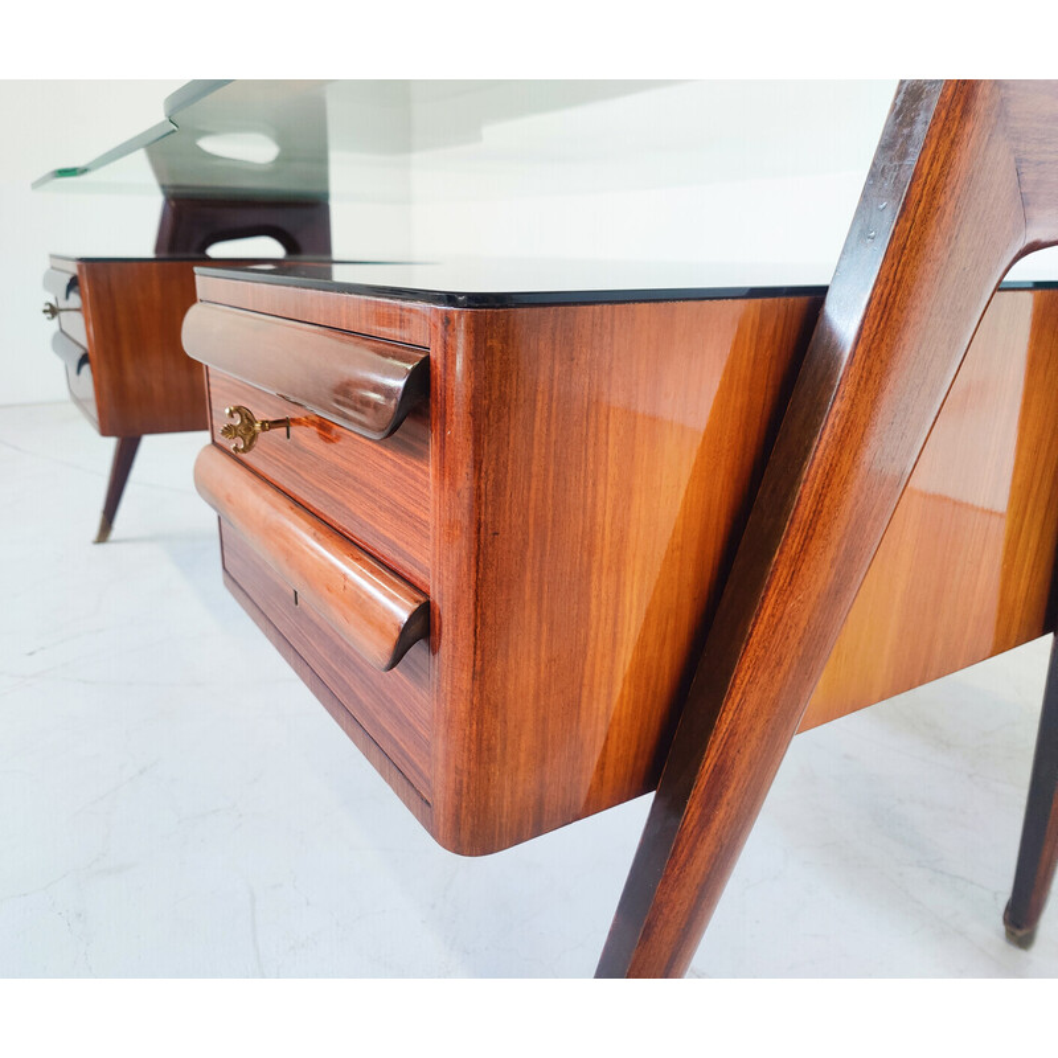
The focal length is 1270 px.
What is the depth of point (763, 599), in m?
0.820
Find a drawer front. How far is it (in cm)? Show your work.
Position in the image: (345, 668)
Endpoints: (221, 523), (430, 795)
Span in pixels = √((430 - 221)² + (795 - 523)²) = 343 px
Real span ≈ 25.7 cm
Depth = focal length × real span / span in pixels = 1270 × 25.7 / 343 = 95.2 cm
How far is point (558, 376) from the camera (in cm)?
74.8
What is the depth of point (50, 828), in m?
1.388
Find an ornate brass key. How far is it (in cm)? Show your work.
Position in the image: (247, 427)
Endpoints: (221, 430), (288, 425)
Span in pixels = √((288 - 221)² + (430 - 425)²) = 67 px
Real span ≈ 4.8 cm
Depth = focal length × real span / span in pixels = 1270 × 4.8 / 67 = 91.0 cm
